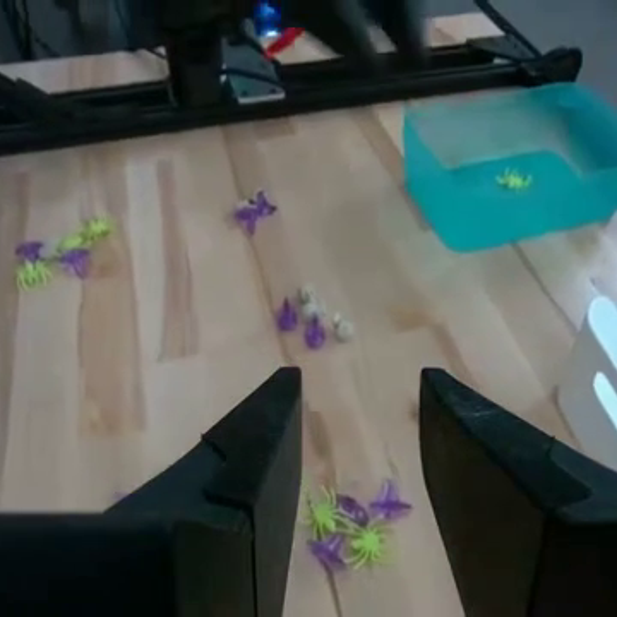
Prompt: Q: how far are the fingertips from the small purple trinket at (316, 333)? Use m.
Response: 0.296

